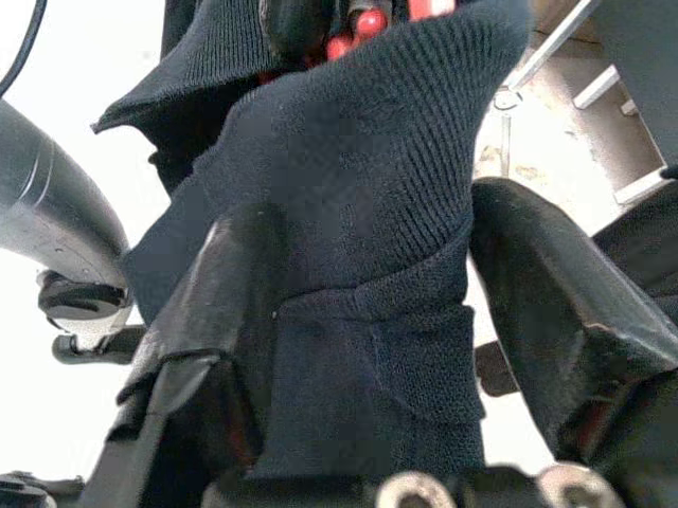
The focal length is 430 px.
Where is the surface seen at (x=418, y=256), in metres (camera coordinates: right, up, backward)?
(0.015, -0.002, -0.084)

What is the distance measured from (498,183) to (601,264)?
0.032 m

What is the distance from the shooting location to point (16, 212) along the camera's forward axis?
0.293m

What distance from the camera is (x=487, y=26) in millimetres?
69

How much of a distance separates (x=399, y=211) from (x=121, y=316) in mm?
482

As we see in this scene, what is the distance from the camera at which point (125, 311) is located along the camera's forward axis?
47.4cm

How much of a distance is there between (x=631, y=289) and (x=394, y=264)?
0.041 metres

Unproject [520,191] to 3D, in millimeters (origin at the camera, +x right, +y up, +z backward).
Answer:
(37, 12, -88)

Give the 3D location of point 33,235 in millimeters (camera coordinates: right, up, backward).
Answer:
(-227, 9, -315)

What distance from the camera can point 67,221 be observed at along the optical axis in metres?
0.326

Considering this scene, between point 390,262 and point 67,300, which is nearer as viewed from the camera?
point 390,262

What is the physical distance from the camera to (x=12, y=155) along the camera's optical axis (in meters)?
0.273

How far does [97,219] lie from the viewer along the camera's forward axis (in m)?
0.353

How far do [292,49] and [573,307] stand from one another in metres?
0.089

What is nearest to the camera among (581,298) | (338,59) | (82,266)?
(581,298)

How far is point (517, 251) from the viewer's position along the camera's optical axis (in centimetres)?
7.4

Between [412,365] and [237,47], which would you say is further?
[237,47]

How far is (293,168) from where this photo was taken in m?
0.099

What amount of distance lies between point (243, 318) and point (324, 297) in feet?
0.138

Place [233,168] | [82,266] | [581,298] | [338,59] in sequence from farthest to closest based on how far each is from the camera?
1. [82,266]
2. [233,168]
3. [338,59]
4. [581,298]

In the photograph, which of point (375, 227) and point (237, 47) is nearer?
point (375, 227)

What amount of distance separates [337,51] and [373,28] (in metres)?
0.015

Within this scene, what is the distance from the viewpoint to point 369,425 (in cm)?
10.1
